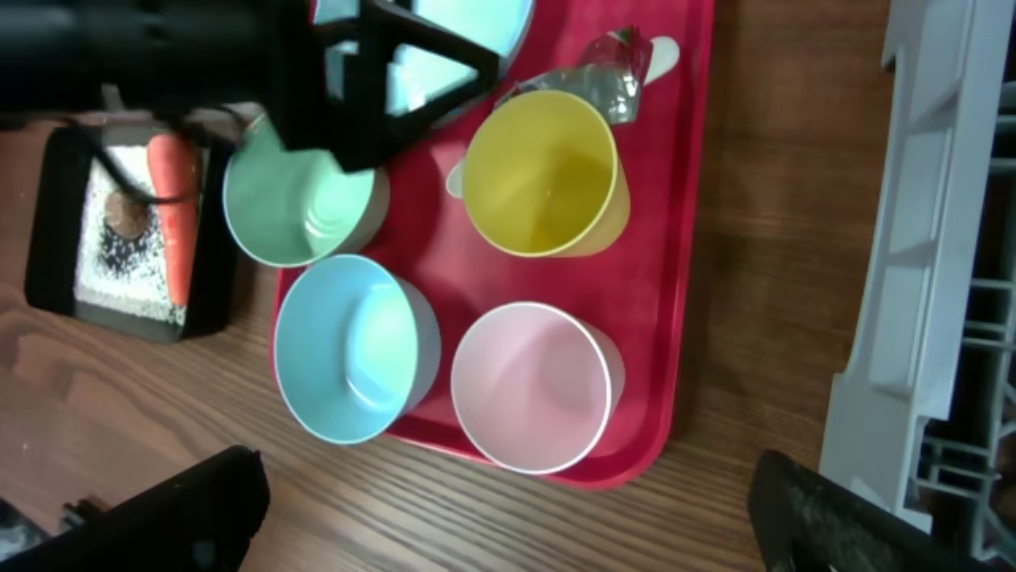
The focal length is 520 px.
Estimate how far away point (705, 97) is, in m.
0.27
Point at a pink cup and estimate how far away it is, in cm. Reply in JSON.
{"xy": [532, 390], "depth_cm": 29.9}
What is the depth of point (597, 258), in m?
0.30
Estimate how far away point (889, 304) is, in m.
0.19
